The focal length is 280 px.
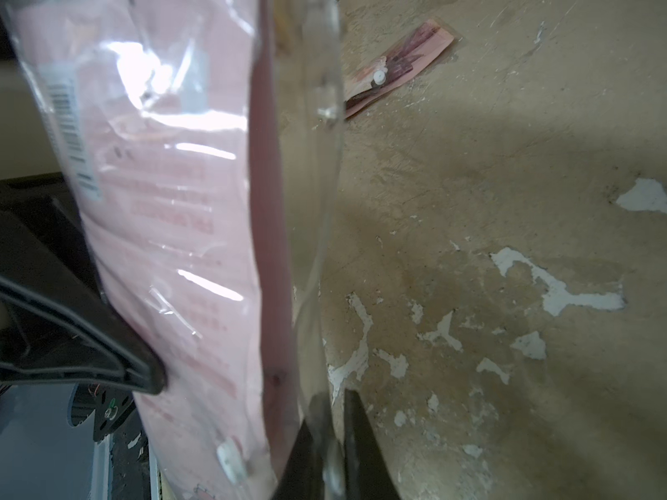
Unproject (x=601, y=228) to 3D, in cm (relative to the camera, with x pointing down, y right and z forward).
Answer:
(-1.1, 14.9, 15.7)

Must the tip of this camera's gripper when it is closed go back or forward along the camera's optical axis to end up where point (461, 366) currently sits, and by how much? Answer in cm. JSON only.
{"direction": "forward", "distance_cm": 6.8}

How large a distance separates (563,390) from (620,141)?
0.475 feet

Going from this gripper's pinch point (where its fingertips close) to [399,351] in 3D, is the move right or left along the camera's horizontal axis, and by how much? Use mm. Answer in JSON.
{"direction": "right", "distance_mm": 43}

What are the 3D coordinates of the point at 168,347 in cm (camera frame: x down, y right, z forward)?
(2.8, -5.1, 8.6)

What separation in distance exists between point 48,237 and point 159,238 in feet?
0.281

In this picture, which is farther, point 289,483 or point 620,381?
point 620,381

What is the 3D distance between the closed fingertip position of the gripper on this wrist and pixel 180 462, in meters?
0.074

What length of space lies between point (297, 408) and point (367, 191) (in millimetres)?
213

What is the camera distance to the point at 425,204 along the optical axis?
226 mm

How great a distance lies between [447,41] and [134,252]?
35.3 centimetres

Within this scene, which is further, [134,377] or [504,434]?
[504,434]

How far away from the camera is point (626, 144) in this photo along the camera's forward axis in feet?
0.555

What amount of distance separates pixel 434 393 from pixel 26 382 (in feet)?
0.626

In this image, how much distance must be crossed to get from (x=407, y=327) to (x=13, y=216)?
0.196m

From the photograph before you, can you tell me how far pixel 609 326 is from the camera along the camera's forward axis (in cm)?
13.8

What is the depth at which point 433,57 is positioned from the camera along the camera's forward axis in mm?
301

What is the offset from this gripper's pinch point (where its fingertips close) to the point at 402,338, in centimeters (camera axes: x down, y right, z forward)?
(0.5, 4.6, 9.3)

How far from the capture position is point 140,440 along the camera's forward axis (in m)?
0.277

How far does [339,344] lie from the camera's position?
0.692ft

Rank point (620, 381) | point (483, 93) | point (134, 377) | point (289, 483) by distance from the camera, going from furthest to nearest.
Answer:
point (483, 93), point (620, 381), point (134, 377), point (289, 483)

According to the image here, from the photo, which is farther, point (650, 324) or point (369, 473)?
point (650, 324)

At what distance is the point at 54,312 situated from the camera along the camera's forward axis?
0.304ft

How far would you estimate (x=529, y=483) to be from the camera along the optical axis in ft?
0.424

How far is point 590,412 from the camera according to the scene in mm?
129

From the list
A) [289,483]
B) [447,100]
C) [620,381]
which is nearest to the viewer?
[289,483]

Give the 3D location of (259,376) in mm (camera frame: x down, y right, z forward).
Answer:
(28, -18, 67)
